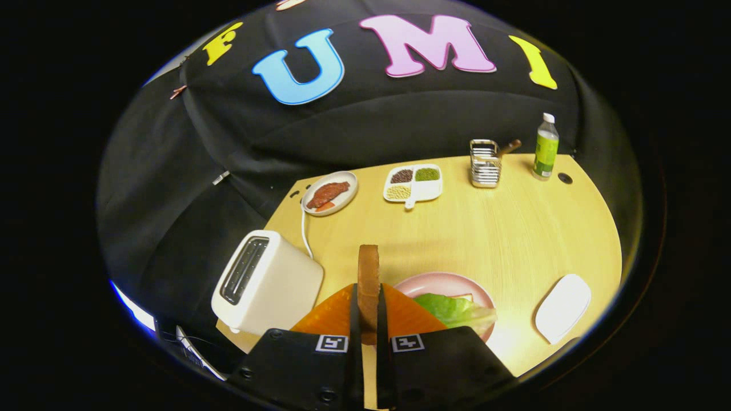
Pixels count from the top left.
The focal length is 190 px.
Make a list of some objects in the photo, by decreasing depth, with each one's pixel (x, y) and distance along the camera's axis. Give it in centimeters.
- cooked meat: [327, 192]; 57.1 cm
- white divided dish: [343, 199]; 55.1 cm
- white divided dish: [426, 190]; 45.1 cm
- metal wire basket: [485, 164]; 36.5 cm
- pink plate: [448, 284]; 26.3 cm
- white toaster: [267, 282]; 23.1 cm

